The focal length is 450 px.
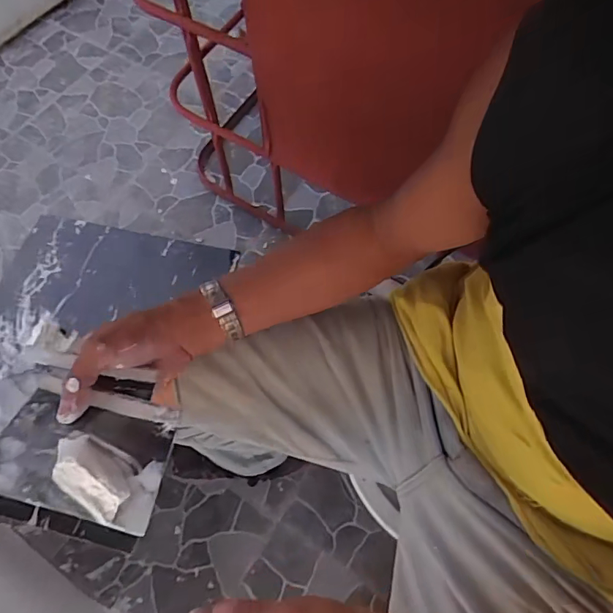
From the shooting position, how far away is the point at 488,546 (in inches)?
16.66

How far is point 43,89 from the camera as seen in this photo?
127.8cm

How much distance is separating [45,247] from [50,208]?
33.1cm

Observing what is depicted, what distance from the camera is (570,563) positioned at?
390 millimetres

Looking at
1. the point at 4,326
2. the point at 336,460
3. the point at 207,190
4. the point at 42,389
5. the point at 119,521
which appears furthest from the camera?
the point at 207,190

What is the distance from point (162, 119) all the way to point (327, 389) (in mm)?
1037

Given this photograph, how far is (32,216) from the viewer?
112.1 centimetres

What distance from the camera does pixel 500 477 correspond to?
0.403 meters

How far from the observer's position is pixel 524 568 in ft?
1.335

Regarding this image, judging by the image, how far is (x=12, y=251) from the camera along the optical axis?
3.610 ft

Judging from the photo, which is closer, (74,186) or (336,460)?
(336,460)

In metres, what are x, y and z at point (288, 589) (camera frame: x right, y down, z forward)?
(-0.031, 0.497, 0.790)

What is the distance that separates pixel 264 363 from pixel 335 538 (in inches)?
19.54

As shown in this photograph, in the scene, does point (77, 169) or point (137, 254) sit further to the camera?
point (77, 169)

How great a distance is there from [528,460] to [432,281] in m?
0.207

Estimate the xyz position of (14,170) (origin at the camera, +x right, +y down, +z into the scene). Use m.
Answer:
(-0.766, -0.356, 1.178)

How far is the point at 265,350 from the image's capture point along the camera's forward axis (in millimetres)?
484

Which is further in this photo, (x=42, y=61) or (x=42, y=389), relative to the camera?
(x=42, y=61)

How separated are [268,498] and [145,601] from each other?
266mm

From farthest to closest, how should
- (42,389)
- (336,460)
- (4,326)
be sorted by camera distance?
1. (4,326)
2. (336,460)
3. (42,389)

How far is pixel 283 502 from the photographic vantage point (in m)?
0.852

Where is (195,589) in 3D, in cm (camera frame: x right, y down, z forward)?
(-19.4, 49.6, 78.7)

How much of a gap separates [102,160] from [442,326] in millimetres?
1077
